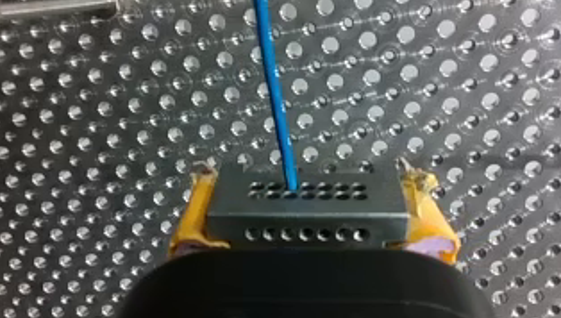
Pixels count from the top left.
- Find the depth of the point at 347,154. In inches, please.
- About 13.0 inches.
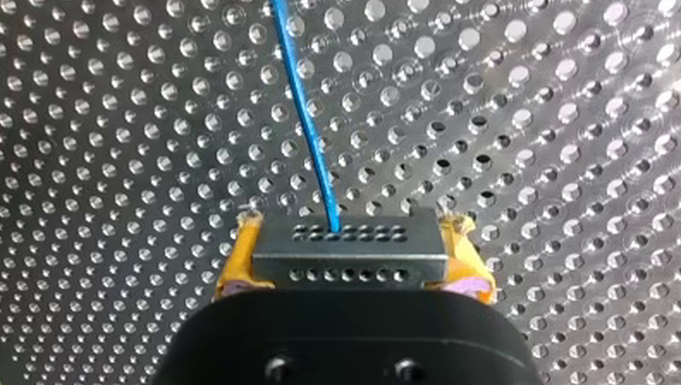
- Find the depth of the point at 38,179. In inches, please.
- About 13.8 inches.
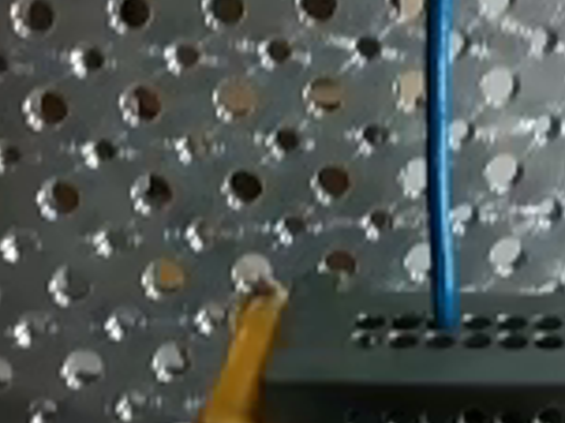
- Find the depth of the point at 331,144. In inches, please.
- About 10.6 inches.
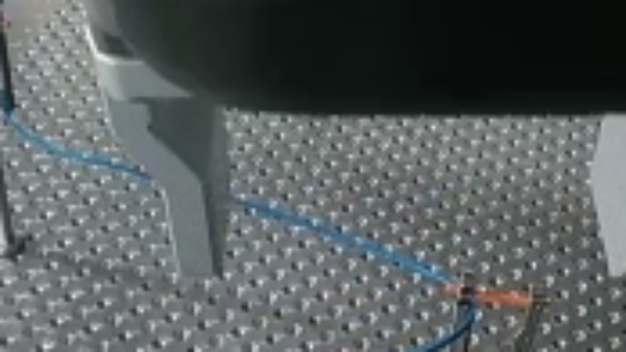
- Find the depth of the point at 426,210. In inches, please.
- About 27.9 inches.
